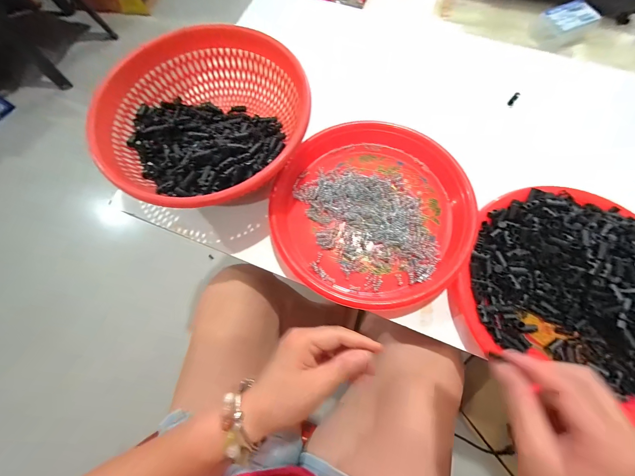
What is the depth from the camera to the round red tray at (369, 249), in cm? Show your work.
Edges: (267, 212), (477, 212)
Physical size across the line of sight ~ 27.9 cm
Size in the image = 477 - 267 = 210 px
Focal length ~ 270 px
Depth = focal length * physical size / size in the image = 270 * 27.9 / 210 = 35.9 cm
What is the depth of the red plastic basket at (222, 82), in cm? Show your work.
Edges: (86, 117), (309, 117)
Physical size across the line of sight ~ 29.5 cm
Size in the image = 309 - 86 = 223 px
Depth = focal length * physical size / size in the image = 270 * 29.5 / 223 = 35.7 cm
